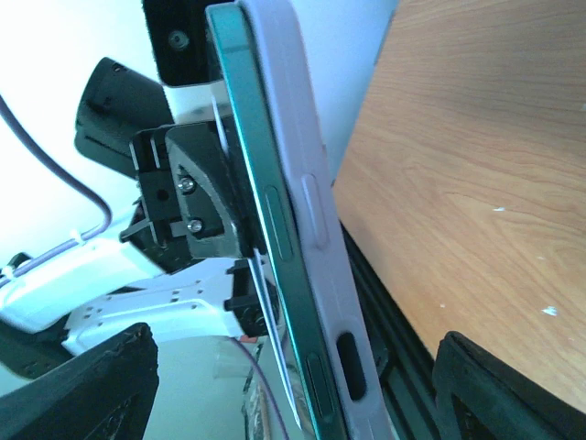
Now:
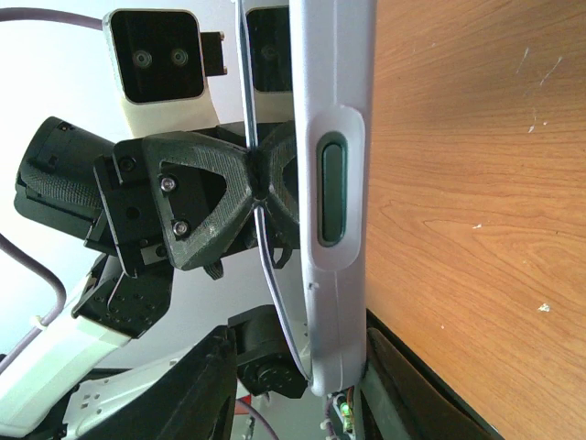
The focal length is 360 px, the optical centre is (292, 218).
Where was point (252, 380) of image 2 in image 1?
[248, 323]
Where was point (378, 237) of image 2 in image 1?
[396, 200]
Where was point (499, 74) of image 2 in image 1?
[566, 31]
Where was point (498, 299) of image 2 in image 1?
[504, 291]
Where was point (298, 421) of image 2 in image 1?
hidden
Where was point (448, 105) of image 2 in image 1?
[496, 63]
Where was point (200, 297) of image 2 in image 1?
hidden
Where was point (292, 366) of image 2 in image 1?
hidden
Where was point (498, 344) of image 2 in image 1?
[494, 335]
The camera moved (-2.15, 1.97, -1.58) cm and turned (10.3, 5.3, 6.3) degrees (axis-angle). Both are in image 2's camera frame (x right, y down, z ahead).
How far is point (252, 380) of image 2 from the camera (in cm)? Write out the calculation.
Same point in image 1: (248, 323)
Lens distortion: small
With the camera's turn undone = (248, 323) rotated by (-10.3, -5.3, -6.3) degrees = (226, 407)
Shift in y = 407 − 380 = 27 px
Pixels from centre = 407 − 218 = 189 px
Depth = (focal length × move down − pixels from centre × move ahead) ÷ shift = (360 × 1.97 − 189 × (-1.58)) ÷ 27 = (709.2 − (-298.62)) ÷ 27 = 1007.82 ÷ 27 = 37.3 cm
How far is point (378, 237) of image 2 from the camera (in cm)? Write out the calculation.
Same point in image 1: (396, 200)
Lens distortion: small
With the camera's turn undone = (396, 200) rotated by (-10.3, -5.3, -6.3) degrees = (362, 255)
Shift in y = 255 − 237 = 18 px
Pixels from centre = 255 − 218 = 37 px
Depth = (focal length × move down − pixels from centre × move ahead) ÷ shift = (360 × 1.97 − 37 × (-1.58)) ÷ 18 = (709.2 − (-58.46)) ÷ 18 = 767.66 ÷ 18 = 42.6 cm
